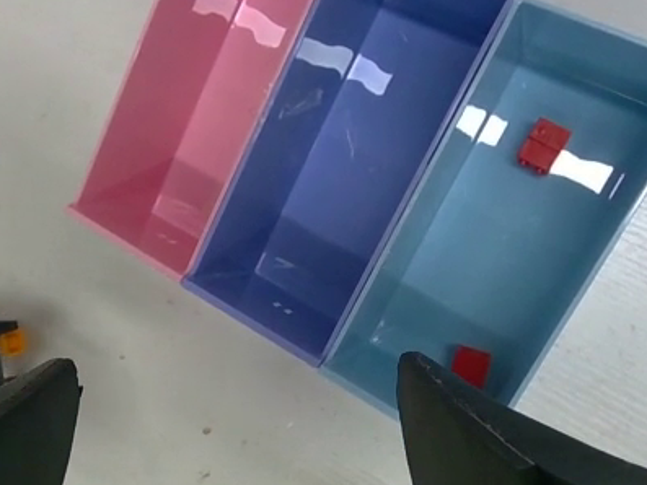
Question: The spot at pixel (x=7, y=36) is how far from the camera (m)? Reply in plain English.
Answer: The estimated depth of the spot at pixel (x=7, y=36) from the camera is 0.410 m.

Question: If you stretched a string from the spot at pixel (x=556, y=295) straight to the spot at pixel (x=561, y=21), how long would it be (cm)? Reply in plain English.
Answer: The spot at pixel (x=561, y=21) lies at a distance from the spot at pixel (x=556, y=295) of about 12.3 cm.

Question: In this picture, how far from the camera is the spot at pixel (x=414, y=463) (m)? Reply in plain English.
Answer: The z-distance from the camera to the spot at pixel (x=414, y=463) is 0.132 m.

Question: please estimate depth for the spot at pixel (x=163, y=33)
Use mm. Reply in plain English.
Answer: Looking through the camera, the spot at pixel (x=163, y=33) is about 310 mm away.

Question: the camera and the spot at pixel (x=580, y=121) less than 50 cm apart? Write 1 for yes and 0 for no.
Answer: 1

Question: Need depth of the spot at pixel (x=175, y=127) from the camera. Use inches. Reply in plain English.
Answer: In camera coordinates, the spot at pixel (x=175, y=127) has a depth of 14.1 in.

